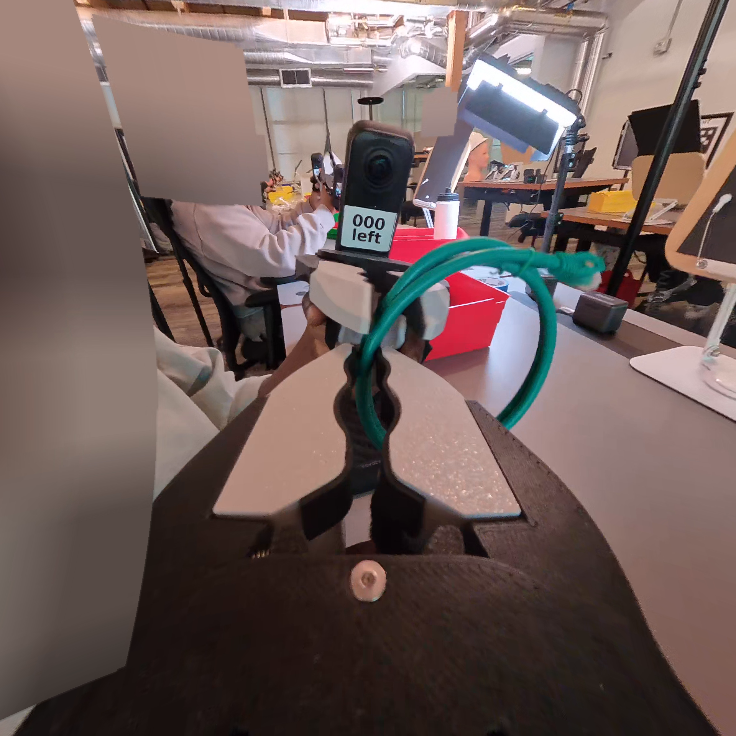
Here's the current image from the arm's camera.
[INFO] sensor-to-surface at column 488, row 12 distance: 4.0 m
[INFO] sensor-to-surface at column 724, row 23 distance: 3.2 m
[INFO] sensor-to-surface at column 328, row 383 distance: 0.1 m
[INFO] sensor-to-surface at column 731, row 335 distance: 1.7 m
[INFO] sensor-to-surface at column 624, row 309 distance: 0.6 m
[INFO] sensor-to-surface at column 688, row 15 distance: 3.4 m
